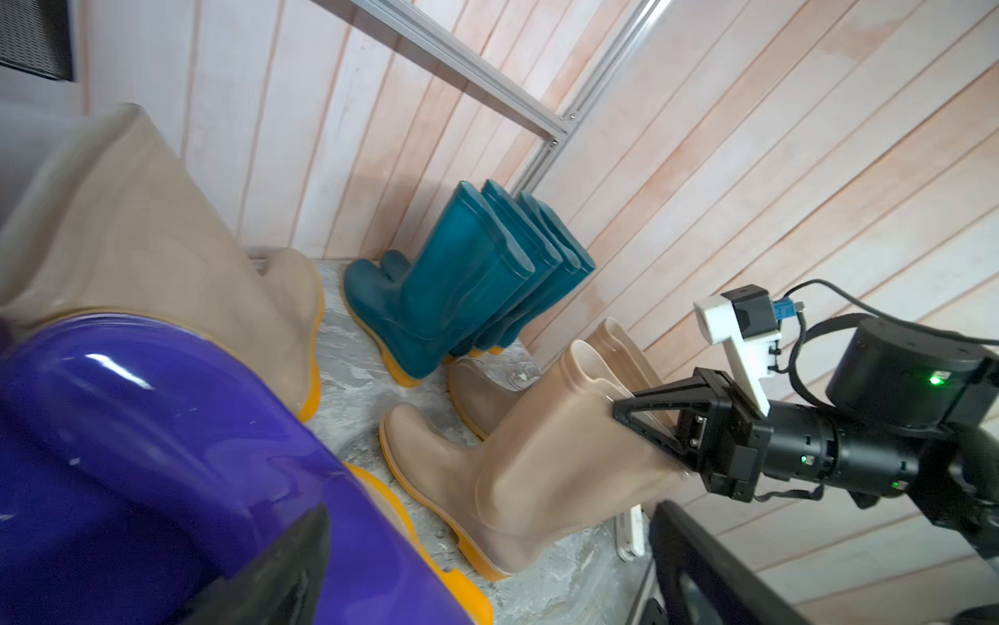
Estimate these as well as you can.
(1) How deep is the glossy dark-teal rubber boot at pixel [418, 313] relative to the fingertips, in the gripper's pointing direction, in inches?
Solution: About 15.4 in.
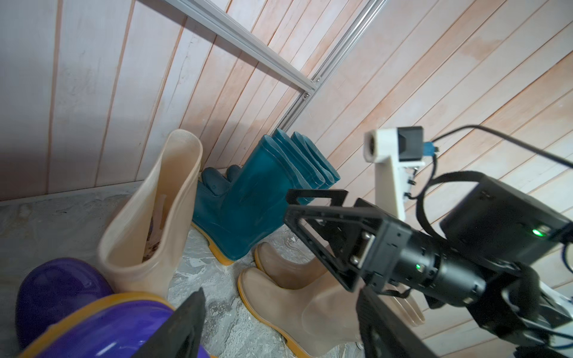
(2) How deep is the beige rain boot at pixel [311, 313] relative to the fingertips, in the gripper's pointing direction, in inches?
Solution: About 7.2 in.
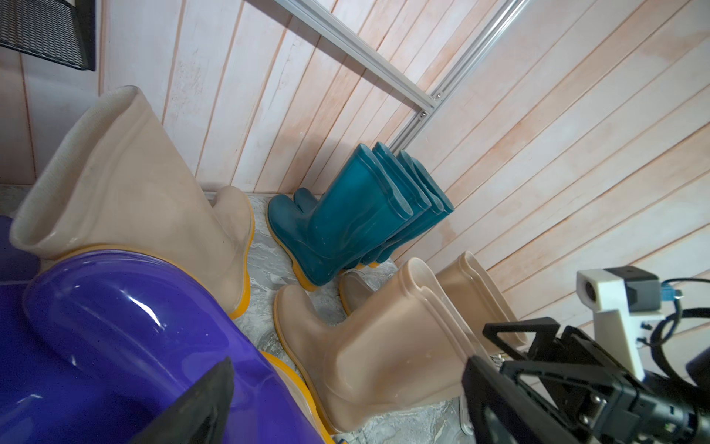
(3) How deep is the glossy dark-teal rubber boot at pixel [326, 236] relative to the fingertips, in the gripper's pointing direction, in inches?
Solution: About 14.2 in.
